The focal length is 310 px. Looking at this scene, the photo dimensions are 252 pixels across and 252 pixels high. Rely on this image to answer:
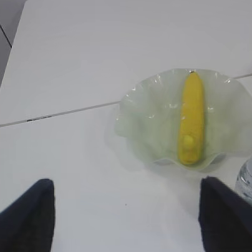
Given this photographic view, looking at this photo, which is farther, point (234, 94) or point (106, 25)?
point (106, 25)

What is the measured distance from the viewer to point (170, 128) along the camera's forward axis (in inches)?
20.86

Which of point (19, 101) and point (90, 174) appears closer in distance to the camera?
point (90, 174)

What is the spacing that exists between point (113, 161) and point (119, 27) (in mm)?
426

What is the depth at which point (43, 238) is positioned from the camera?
0.347ft

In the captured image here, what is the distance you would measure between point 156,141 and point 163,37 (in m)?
0.320

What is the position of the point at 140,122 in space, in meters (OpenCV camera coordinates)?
(0.025, -0.007, 0.527)

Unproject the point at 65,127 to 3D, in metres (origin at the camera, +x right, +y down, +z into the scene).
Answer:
(-0.114, 0.003, 0.578)

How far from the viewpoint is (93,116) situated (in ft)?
1.920

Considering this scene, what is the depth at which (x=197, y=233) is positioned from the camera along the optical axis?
0.402 m

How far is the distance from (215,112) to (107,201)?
23.5 cm

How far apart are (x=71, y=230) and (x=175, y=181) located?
164 mm

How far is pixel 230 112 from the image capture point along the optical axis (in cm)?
50.2

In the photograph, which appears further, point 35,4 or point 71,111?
point 35,4

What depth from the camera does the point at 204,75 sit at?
1.744 feet

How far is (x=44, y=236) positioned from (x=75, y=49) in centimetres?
69.8

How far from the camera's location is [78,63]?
717 millimetres

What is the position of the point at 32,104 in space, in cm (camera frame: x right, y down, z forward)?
(-19.8, -4.6, 64.5)

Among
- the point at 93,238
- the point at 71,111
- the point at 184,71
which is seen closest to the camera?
the point at 93,238

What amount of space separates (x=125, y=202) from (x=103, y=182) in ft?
0.164

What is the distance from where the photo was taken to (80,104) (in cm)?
61.8

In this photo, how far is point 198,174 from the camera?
18.17 inches

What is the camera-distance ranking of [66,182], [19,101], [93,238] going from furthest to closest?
[19,101]
[66,182]
[93,238]
